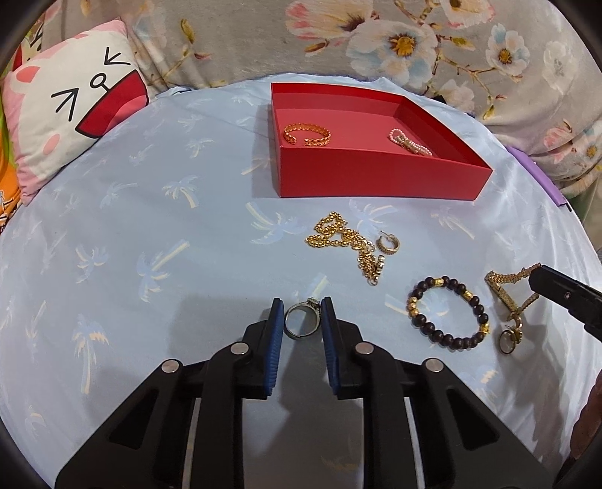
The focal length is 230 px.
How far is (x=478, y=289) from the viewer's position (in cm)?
14.6

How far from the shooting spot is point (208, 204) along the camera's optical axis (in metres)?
0.183

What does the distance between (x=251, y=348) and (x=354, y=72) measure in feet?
1.897

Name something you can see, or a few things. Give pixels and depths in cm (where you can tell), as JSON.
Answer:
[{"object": "bead bracelet", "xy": [447, 313]}, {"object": "cloth", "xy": [158, 210], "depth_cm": 17.5}, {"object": "gold chain", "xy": [346, 241]}, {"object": "red box", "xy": [376, 180], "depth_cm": 18.9}, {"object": "bangle", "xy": [307, 134]}, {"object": "silver ring", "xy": [301, 322]}]

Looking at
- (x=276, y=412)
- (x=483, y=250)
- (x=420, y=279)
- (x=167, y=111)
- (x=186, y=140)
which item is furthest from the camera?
(x=167, y=111)

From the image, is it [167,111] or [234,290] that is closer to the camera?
[234,290]

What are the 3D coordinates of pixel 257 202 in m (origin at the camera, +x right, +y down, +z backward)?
(-0.036, -0.035, -0.188)

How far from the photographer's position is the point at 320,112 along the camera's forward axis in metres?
0.333

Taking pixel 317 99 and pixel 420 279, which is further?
pixel 317 99

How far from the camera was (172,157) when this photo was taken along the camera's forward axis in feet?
0.765

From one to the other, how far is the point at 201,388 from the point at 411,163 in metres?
0.209

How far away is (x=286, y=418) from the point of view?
0.091 metres

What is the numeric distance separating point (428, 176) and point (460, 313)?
0.418ft

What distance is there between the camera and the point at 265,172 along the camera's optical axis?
217mm

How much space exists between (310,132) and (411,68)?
389 mm

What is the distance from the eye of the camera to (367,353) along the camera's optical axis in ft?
0.239

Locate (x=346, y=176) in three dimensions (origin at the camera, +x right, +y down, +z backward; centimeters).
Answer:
(3.7, -5.6, -18.1)

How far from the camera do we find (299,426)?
0.290ft
